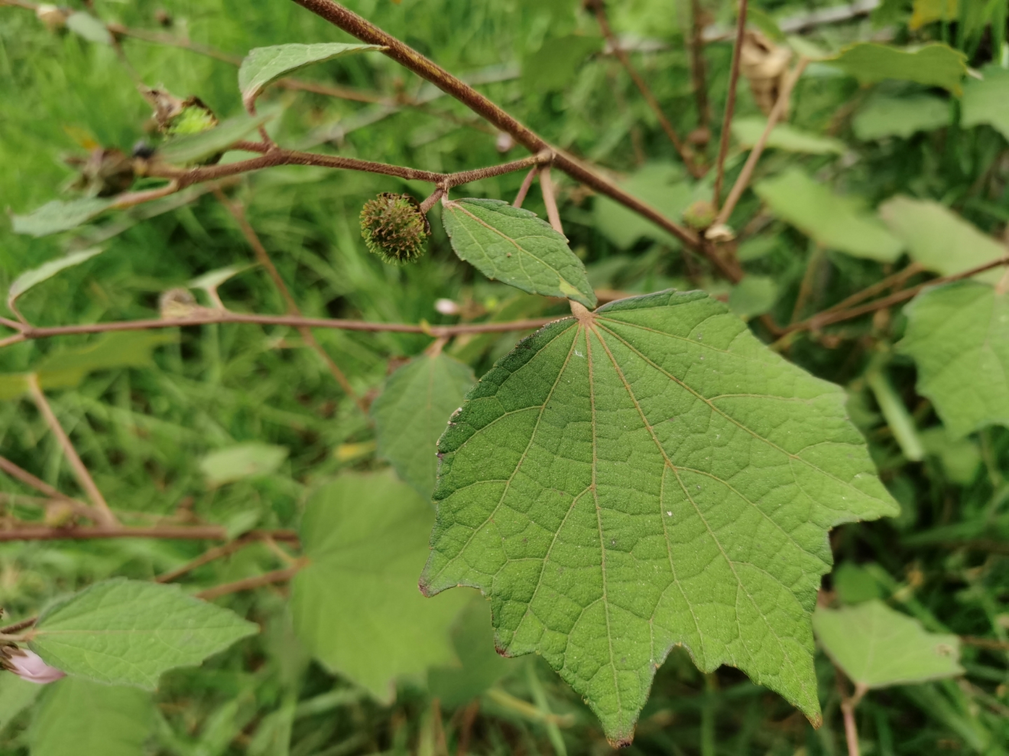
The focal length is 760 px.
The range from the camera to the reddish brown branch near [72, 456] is 139 millimeters.
